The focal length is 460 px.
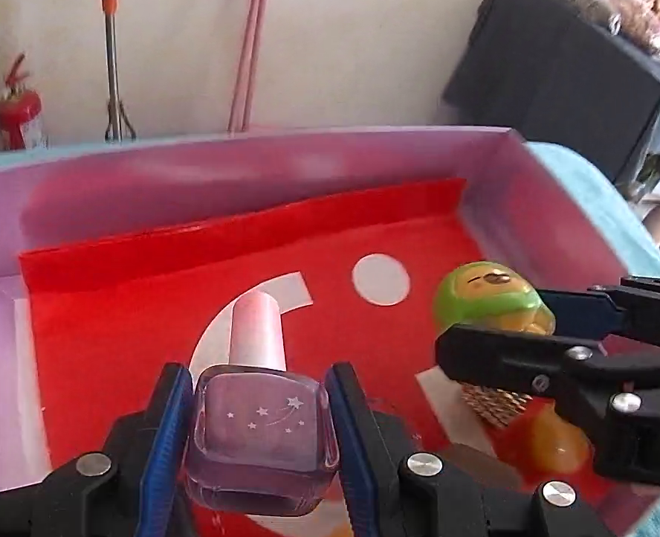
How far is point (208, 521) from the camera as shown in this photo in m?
0.151

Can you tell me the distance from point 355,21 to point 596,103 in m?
0.700

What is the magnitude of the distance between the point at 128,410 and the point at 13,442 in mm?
52

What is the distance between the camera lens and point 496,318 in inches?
5.68

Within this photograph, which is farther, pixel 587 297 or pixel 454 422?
pixel 454 422

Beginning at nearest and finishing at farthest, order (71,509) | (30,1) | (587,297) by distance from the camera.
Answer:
(71,509), (587,297), (30,1)

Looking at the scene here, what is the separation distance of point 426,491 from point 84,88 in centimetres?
125.0

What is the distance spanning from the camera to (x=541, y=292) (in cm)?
16.8

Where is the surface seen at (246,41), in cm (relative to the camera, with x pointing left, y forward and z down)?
(19.5, 104.8, -57.6)

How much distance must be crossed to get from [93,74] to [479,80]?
1167mm

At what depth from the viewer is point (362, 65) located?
1301 mm

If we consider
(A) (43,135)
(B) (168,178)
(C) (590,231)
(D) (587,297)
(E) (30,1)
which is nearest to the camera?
(D) (587,297)

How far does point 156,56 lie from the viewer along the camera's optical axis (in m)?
1.025

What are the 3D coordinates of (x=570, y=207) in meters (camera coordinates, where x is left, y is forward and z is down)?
(-0.141, 0.239, -0.034)

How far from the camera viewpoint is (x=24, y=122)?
889mm

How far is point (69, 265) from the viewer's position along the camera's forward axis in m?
0.180

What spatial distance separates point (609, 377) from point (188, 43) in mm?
1190

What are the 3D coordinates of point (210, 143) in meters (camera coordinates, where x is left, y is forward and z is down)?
(0.050, 0.185, -0.053)

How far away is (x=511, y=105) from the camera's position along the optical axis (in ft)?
4.162

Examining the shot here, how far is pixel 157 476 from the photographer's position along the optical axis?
74 mm

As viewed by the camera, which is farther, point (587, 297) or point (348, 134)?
point (348, 134)

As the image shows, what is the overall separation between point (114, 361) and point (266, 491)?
11.2cm

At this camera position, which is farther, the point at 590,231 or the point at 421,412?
the point at 590,231
